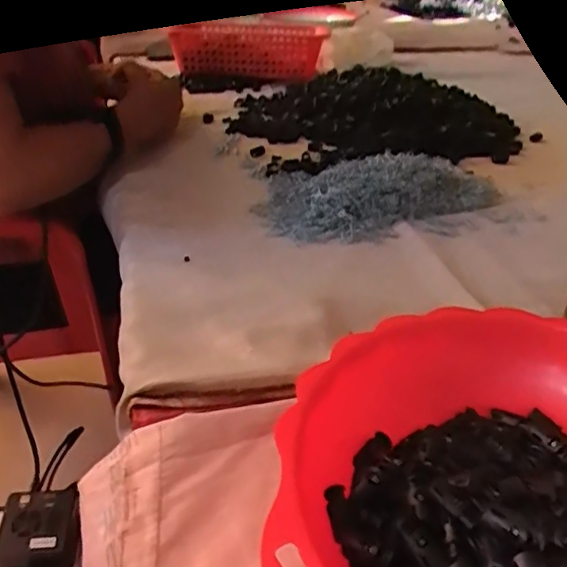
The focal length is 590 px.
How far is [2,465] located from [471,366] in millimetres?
1064

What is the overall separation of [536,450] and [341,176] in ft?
1.221

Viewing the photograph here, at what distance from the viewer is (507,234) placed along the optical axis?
604mm

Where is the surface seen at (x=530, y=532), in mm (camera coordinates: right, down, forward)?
(108, 109, 257)

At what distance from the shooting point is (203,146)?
29.10 inches

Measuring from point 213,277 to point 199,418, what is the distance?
0.582 ft

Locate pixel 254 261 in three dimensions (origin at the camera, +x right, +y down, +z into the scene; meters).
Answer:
(-0.027, -0.021, 0.558)

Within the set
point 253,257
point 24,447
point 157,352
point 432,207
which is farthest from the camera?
point 24,447

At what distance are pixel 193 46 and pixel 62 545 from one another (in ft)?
2.612

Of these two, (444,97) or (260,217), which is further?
(444,97)

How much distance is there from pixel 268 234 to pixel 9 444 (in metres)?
0.803

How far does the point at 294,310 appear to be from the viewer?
0.478 metres

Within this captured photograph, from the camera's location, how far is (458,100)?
85.9 cm

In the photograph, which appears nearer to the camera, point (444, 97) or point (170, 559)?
point (170, 559)

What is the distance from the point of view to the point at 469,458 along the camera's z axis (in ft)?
1.072

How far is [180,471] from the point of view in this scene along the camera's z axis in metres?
0.350

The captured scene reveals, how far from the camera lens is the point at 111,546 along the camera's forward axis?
0.318 metres

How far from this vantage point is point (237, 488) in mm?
347

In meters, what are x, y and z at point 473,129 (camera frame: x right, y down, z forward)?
(0.256, -0.208, 0.792)

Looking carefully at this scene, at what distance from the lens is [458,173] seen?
66.0 cm

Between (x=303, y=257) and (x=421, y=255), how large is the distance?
0.110 meters

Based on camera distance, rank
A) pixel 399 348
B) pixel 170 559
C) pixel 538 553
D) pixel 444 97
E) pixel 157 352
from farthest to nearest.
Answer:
pixel 444 97, pixel 157 352, pixel 399 348, pixel 170 559, pixel 538 553

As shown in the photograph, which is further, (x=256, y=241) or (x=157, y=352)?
(x=256, y=241)
